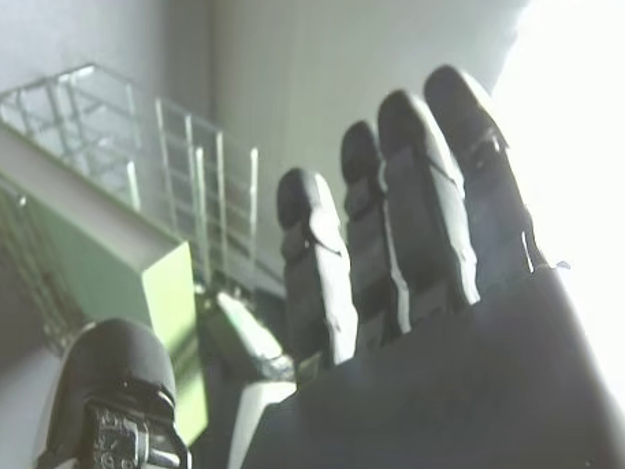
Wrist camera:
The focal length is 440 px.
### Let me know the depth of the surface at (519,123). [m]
0.364 m

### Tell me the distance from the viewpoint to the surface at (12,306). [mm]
392 mm

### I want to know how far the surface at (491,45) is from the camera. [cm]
34.3 cm

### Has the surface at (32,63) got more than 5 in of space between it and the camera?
yes

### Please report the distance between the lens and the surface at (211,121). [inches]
19.4 in

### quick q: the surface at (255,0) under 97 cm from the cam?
yes

